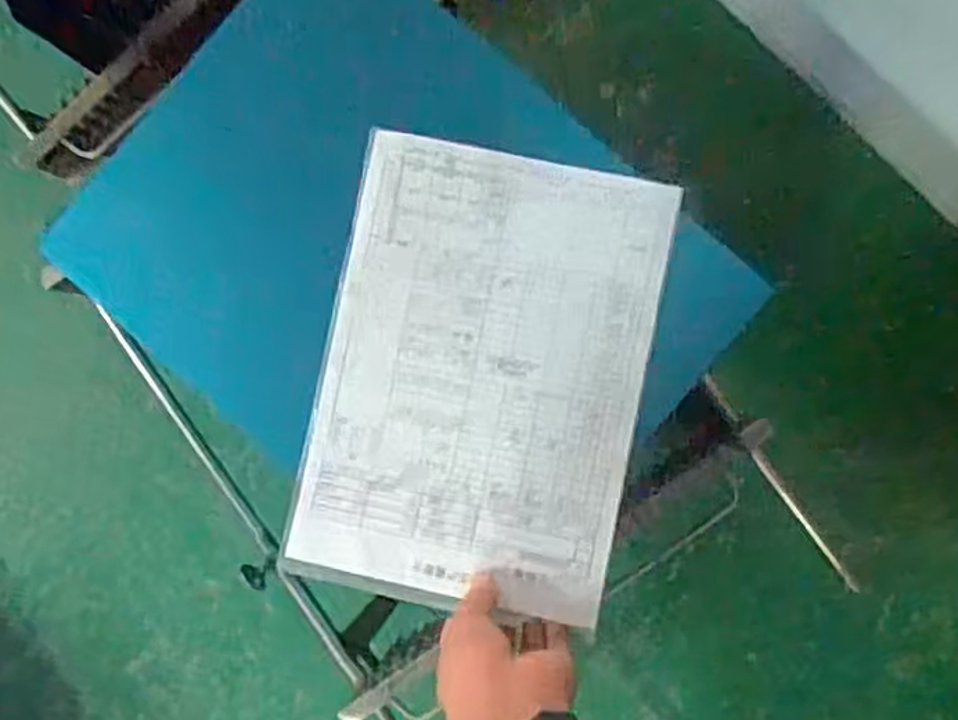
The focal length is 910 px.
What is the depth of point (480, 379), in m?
0.591
